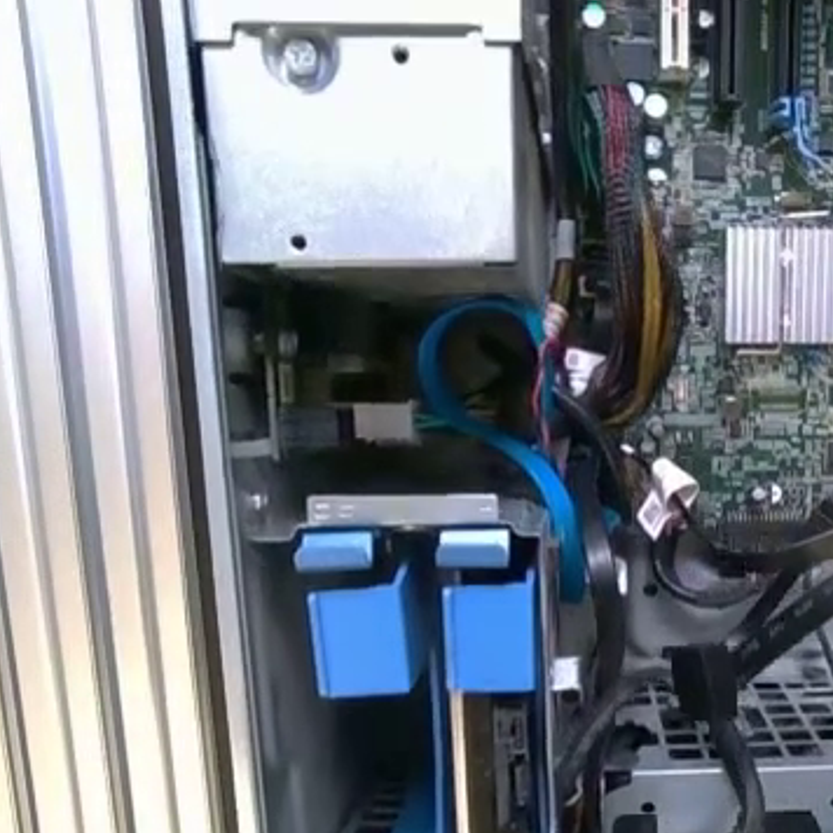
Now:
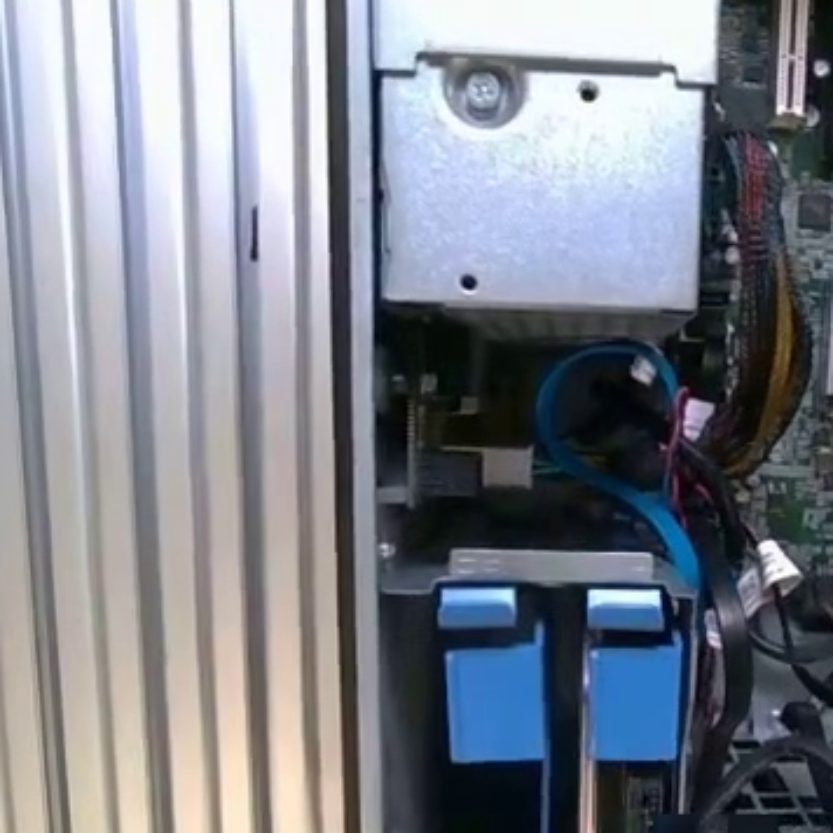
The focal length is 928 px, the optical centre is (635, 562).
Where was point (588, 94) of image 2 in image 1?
[401, 57]
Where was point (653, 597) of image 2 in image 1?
[501, 536]
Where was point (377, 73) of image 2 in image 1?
[196, 45]
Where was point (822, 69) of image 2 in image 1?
[707, 19]
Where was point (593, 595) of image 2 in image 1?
[444, 536]
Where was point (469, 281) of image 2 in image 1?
[299, 242]
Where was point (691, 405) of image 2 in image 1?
[577, 357]
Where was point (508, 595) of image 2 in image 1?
[365, 539]
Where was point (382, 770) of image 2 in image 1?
[252, 705]
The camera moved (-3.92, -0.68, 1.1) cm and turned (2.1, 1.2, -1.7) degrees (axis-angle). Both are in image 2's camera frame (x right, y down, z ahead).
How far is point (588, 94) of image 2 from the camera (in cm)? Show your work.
Same point in image 1: (401, 57)
Lens distortion: small
Without the rotation = (401, 57) rotated by (-2.1, -1.2, 1.7) degrees = (399, 91)
Shift in x = 399 - 588 = -189 px
Pixels from centre = 399 - 635 = -236 px
Depth = (focal length * move right - pixels from centre * move ahead) / shift = (928 * (-3.92) - (-236) * 1.1) / (-189) = (-3637.76 - (-259.6)) / (-189) = -3378.16 / (-189) = 17.9 cm
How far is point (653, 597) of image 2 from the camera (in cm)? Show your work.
Same point in image 1: (501, 536)
Lens distortion: small
Without the rotation = (501, 536) rotated by (-2.1, -1.2, 1.7) degrees = (481, 566)
Shift in x = 481 - 653 = -172 px
Pixels from centre = 481 - 635 = -154 px
Depth = (focal length * move right - pixels from centre * move ahead) / shift = (928 * (-3.92) - (-154) * 1.1) / (-172) = (-3637.76 - (-169.4)) / (-172) = -3468.36 / (-172) = 20.2 cm
